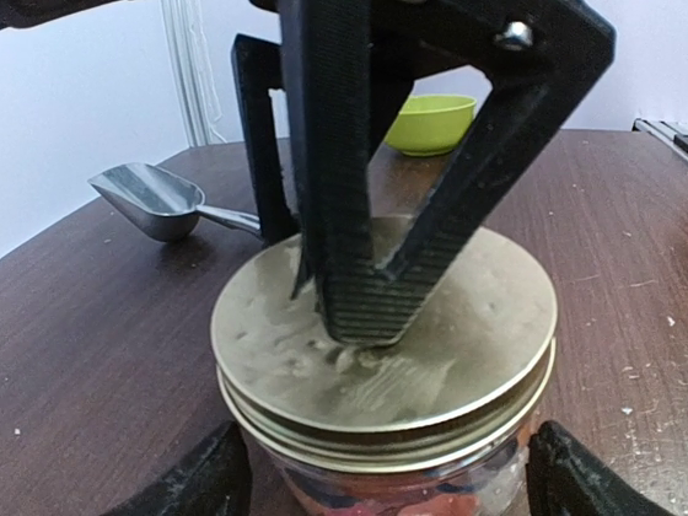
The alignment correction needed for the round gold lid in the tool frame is 0.017 metres right and 0.040 metres up.
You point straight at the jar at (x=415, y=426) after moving 0.004 metres right and 0.037 metres up.
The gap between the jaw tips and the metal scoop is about 0.247 metres.
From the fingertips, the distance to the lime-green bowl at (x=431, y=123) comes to 0.342 metres.
